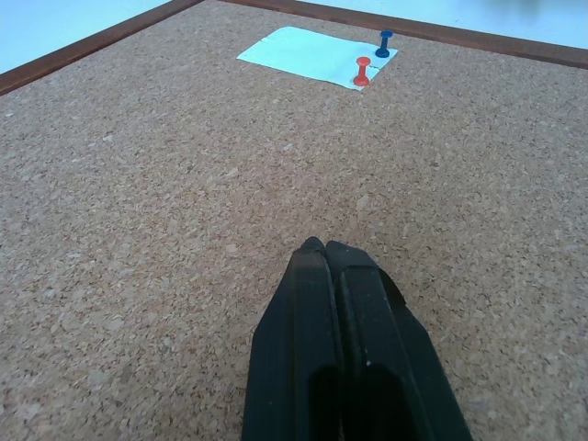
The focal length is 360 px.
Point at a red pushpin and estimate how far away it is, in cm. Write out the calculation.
Pixel: (363, 70)
Edge pixels: (360, 86), (363, 56)
Size in pixels = sqrt((363 - 360)**2 + (86 - 56)**2) = 30 px
Physical size ~ 1.4 cm
Depth = focal length * physical size / size in pixels = 360 * 1.4 / 30 = 16.8 cm
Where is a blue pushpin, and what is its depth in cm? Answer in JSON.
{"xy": [384, 43], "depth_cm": 19.4}
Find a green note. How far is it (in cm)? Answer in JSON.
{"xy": [312, 52], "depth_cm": 20.2}
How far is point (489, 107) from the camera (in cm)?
16.1
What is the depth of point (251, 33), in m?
0.223
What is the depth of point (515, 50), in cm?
19.5
